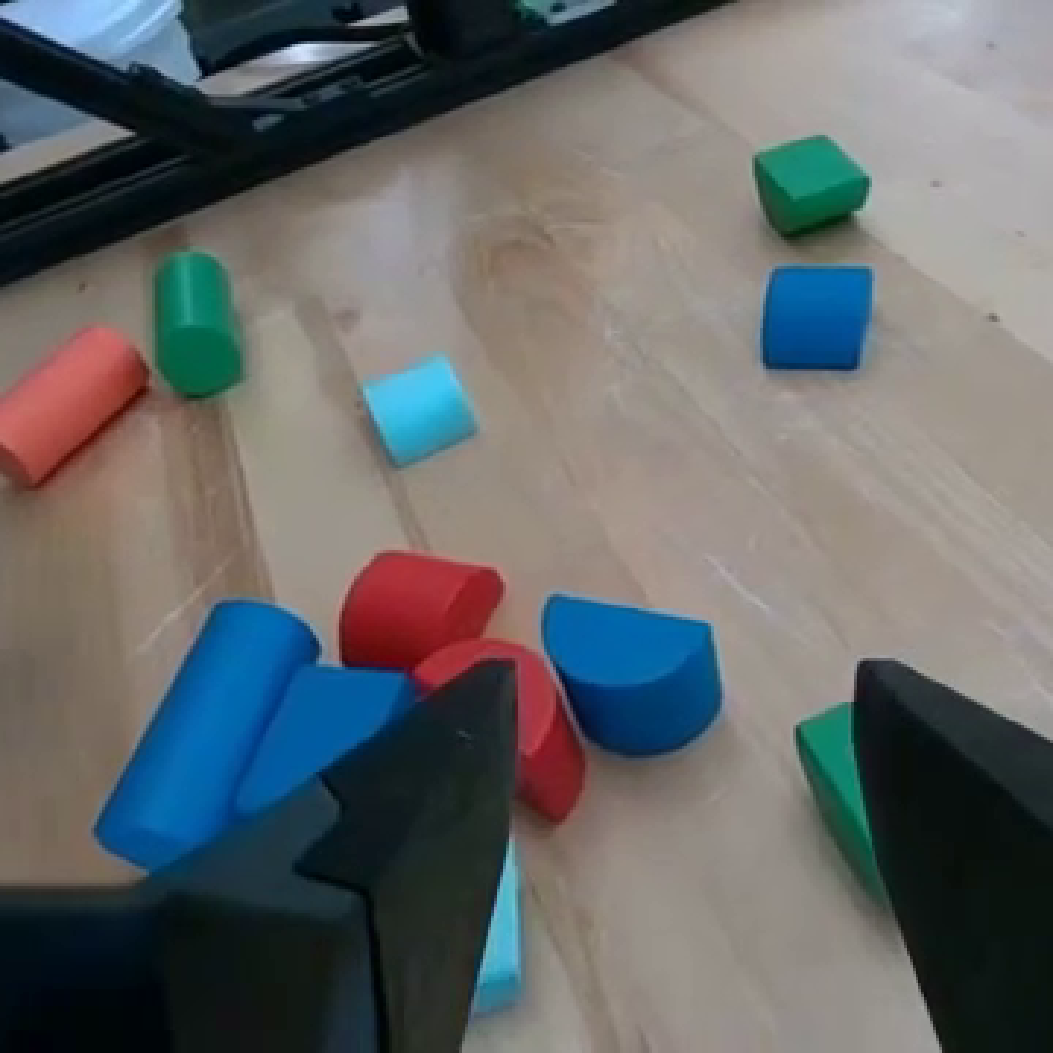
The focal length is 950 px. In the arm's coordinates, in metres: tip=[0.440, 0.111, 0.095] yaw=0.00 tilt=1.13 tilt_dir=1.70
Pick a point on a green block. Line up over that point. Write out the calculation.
Green block: at (832, 788)
Going straight down, the gripper lands at: (795, 980)
Error right in the image ≈ 0.014 m
Error up in the image ≈ 0.029 m
Image right, in the arm's axes = (cos(yaw), sin(yaw)) = (cos(0.00), sin(0.00)) = (1.000, 0.000)
Image up, in the arm's axes = (-sin(yaw), cos(yaw)) = (0.000, 1.000)
Move = error right · image right + error up · image up = 0.014 · (1.000, 0.000) + 0.029 · (0.000, 1.000) = (0.014, 0.029) m
Target = tip + move = (0.440, 0.111) + (0.014, 0.029) = (0.454, 0.140) m
Distance to move = √(0.014² + 0.029²) = 0.032 m
Lined up before moving (within 0.02 m)? 0.032 ≥ 0.02, so no
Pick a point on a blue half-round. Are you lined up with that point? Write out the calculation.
Blue half-round: at (636, 671)
Going straight down, the gripper lands at: (795, 980)
Error right in the image ≈ -0.021 m
Error up in the image ≈ 0.054 m
Image right, in the arm's axes = (cos(yaw), sin(yaw)) = (cos(0.00), sin(0.00)) = (1.000, 0.000)
Image up, in the arm's axes = (-sin(yaw), cos(yaw)) = (0.000, 1.000)
Move = error right · image right + error up · image up = -0.021 · (1.000, 0.000) + 0.054 · (0.000, 1.000) = (-0.021, 0.054) m
Target = tip + move = (0.440, 0.111) + (-0.021, 0.054) = (0.419, 0.165) m
Distance to move = √((-0.021)² + 0.054²) = 0.058 m
Lined up (within 0.02 m)? 0.058 ≥ 0.02, so no
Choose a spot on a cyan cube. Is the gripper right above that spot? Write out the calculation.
Cyan cube: at (419, 410)
Going straight down, the gripper lands at: (795, 980)
Error right in the image ≈ -0.091 m
Error up in the image ≈ 0.174 m
Image right, in the arm's axes = (cos(yaw), sin(yaw)) = (cos(0.00), sin(0.00)) = (1.000, 0.000)
Image up, in the arm's axes = (-sin(yaw), cos(yaw)) = (0.000, 1.000)
Move = error right · image right + error up · image up = -0.091 · (1.000, 0.000) + 0.174 · (0.000, 1.000) = (-0.091, 0.174) m
Target = tip + move = (0.440, 0.111) + (-0.091, 0.174) = (0.349, 0.285) m
Distance to move = √((-0.091)² + 0.174²) = 0.196 m
Lined up (within 0.02 m)? 0.196 ≥ 0.02, so no
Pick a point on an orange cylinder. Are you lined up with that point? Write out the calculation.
Orange cylinder: at (62, 402)
Going straight down, the gripper lands at: (795, 980)
Error right in the image ≈ -0.226 m
Error up in the image ≈ 0.204 m
Image right, in the arm's axes = (cos(yaw), sin(yaw)) = (cos(0.00), sin(0.00)) = (1.000, 0.000)
Image up, in the arm's axes = (-sin(yaw), cos(yaw)) = (0.000, 1.000)
Move = error right · image right + error up · image up = -0.226 · (1.000, 0.000) + 0.204 · (0.000, 1.000) = (-0.226, 0.204) m
Target = tip + move = (0.440, 0.111) + (-0.226, 0.204) = (0.214, 0.315) m
Distance to move = √((-0.226)² + 0.204²) = 0.304 m
Lined up (within 0.02 m)? 0.304 ≥ 0.02, so no
